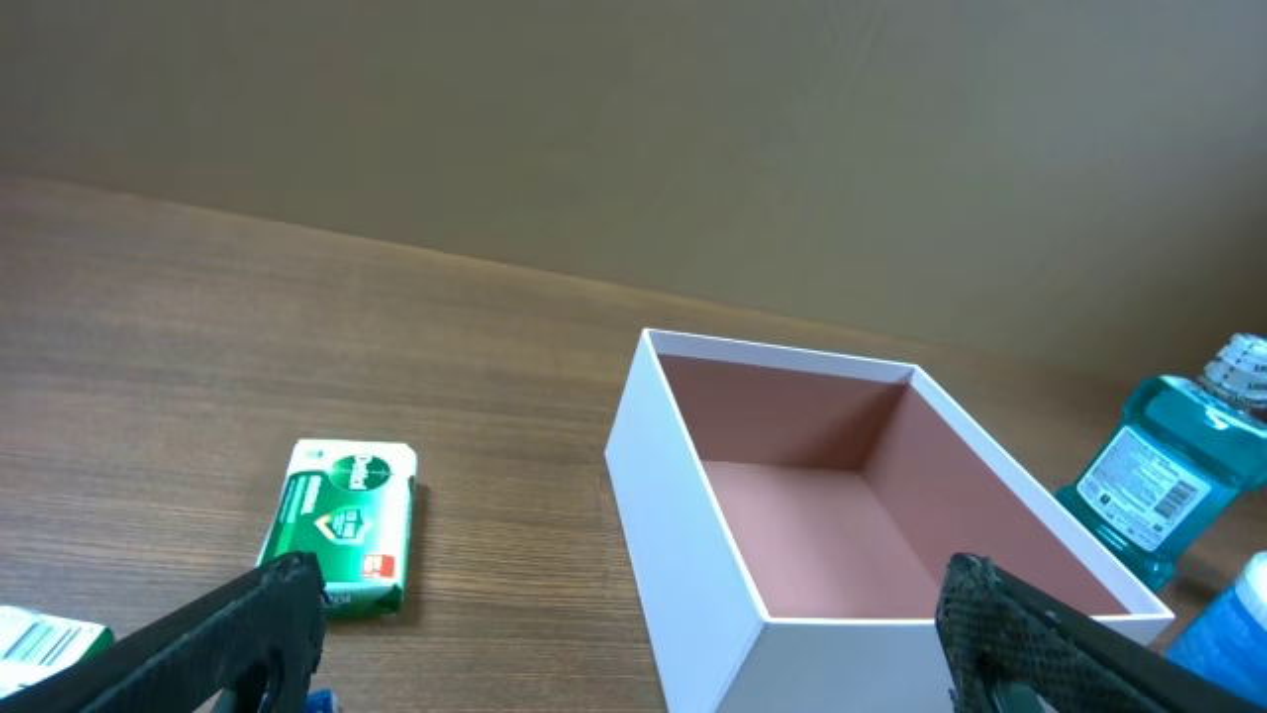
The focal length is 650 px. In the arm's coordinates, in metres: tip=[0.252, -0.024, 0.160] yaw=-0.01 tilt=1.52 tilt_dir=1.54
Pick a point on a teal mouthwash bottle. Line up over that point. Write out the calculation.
Teal mouthwash bottle: at (1180, 458)
Where the gripper would land: below the picture
Offset right in the picture ≈ 0.359 m
Offset up in the picture ≈ 0.236 m
Picture right, in the arm's axes = (cos(yaw), sin(yaw)) = (cos(-0.01), sin(-0.01)) = (1.000, -0.010)
Picture up, in the arm's axes = (-sin(yaw), cos(yaw)) = (0.010, 1.000)
Move = offset right × picture right + offset up × picture up = 0.359 × (1.000, -0.010) + 0.236 × (0.010, 1.000) = (0.361, 0.232) m
Goal = tip + move = (0.252, -0.024) + (0.361, 0.232) = (0.613, 0.208) m
Length of the move = √(0.361² + 0.232²) = 0.429 m
Lined up before moving (within 0.02 m)? 0.429 ≥ 0.02, so no
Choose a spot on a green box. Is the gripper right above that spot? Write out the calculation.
Green box: at (345, 508)
Where the gripper would land: below the picture
Offset right in the picture ≈ -0.091 m
Offset up in the picture ≈ 0.145 m
Picture right, in the arm's axes = (cos(yaw), sin(yaw)) = (cos(-0.01), sin(-0.01)) = (1.000, -0.010)
Picture up, in the arm's axes = (-sin(yaw), cos(yaw)) = (0.010, 1.000)
Move = offset right × picture right + offset up × picture up = -0.091 × (1.000, -0.010) + 0.145 × (0.010, 1.000) = (-0.090, 0.146) m
Goal = tip + move = (0.252, -0.024) + (-0.090, 0.146) = (0.162, 0.122) m
Length of the move = √((-0.090)² + 0.146²) = 0.172 m
Lined up (within 0.02 m)? 0.172 ≥ 0.02, so no
